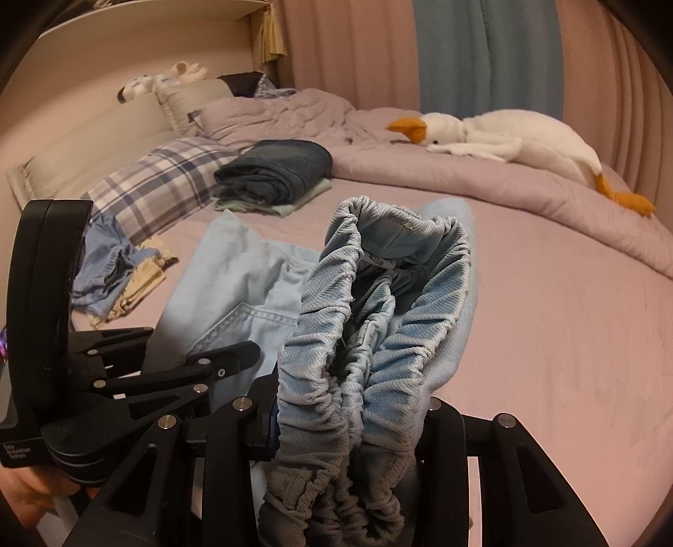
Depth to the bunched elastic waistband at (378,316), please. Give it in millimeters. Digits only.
103

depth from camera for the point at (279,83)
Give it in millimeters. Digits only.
1224

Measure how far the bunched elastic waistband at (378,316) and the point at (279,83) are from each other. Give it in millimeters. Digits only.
1757

